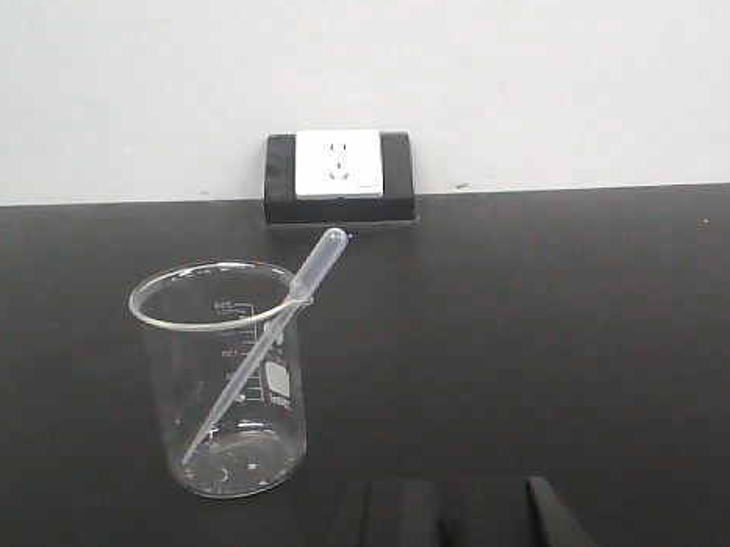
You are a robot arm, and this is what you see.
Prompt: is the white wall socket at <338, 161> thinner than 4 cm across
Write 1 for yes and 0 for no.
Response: 0

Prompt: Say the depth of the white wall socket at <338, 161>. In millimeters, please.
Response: 777 mm

